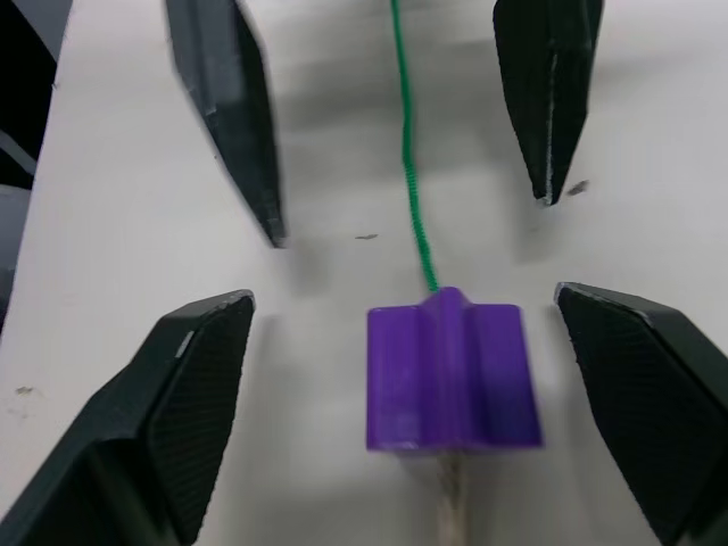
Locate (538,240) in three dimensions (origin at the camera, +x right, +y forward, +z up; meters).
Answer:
(0.047, 0.121, 0.008)

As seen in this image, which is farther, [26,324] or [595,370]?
[26,324]

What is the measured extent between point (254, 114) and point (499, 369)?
0.07m

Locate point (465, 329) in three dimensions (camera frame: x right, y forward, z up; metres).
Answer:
(0.020, 0.088, -0.012)

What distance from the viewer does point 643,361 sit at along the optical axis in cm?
7.1

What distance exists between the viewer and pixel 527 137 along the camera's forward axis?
0.10 metres

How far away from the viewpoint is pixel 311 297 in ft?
0.39

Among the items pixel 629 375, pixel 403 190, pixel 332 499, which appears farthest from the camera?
pixel 403 190

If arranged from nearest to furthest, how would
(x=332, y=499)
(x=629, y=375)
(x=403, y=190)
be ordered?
(x=629, y=375) → (x=332, y=499) → (x=403, y=190)

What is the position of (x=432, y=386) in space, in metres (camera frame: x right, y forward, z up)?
(0.013, 0.085, -0.022)

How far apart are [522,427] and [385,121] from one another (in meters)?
0.10

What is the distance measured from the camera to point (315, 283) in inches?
4.74

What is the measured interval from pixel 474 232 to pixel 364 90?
6.0 centimetres

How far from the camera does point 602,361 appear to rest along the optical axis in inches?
3.26

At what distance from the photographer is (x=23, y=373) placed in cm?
11.3

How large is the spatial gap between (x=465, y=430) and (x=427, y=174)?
7.6cm

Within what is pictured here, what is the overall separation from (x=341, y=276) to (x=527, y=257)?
50mm

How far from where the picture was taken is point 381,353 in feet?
0.29

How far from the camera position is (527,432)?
0.09m

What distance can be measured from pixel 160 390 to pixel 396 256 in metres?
0.07

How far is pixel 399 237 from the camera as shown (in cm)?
12.4

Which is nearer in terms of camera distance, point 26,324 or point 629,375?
point 629,375

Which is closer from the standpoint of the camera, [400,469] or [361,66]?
[400,469]
